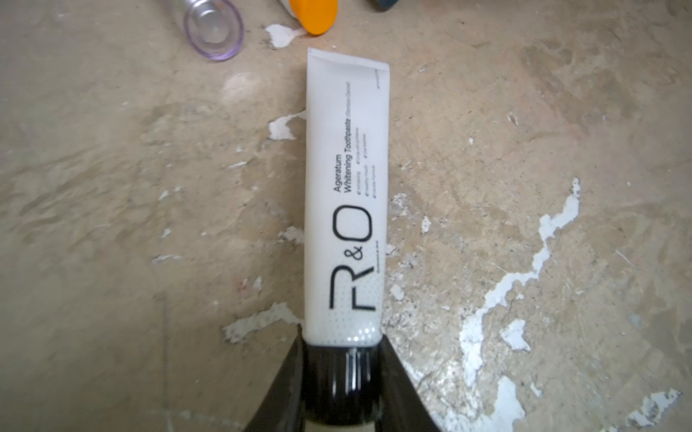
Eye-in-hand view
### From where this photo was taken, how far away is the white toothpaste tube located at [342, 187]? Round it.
4 inches

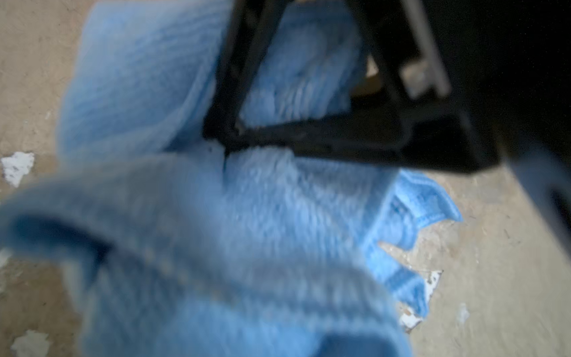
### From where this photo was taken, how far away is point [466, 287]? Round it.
5 inches

